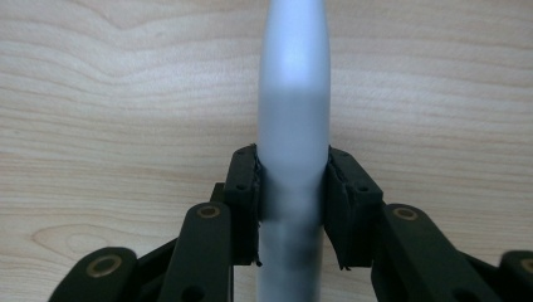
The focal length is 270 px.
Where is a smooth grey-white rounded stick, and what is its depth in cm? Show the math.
Location: (293, 76)
Edge pixels: (256, 149), (327, 152)
Span in the image = √((327 - 256)² + (152 - 149)²) = 71 px
Actual span ≈ 2.3 cm
Distance from the camera = focal length · actual span / span in the image = 270 · 2.3 / 71 = 8.7 cm
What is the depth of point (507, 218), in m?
0.144
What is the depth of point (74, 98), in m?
0.146
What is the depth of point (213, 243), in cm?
5.9
